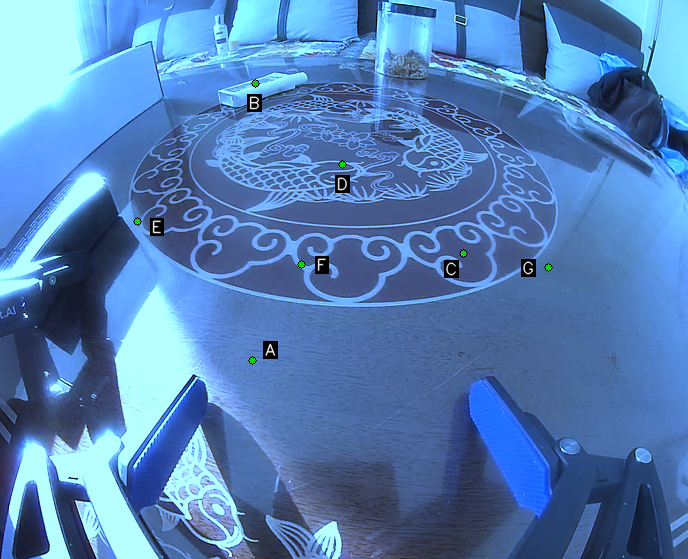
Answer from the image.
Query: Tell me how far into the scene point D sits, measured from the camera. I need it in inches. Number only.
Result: 8.3
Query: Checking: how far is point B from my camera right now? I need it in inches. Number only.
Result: 12.2
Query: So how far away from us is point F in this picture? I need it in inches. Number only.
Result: 6.0
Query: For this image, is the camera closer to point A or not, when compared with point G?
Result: Yes.
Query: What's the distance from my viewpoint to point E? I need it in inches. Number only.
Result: 6.9
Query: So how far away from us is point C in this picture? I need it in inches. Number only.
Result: 6.3
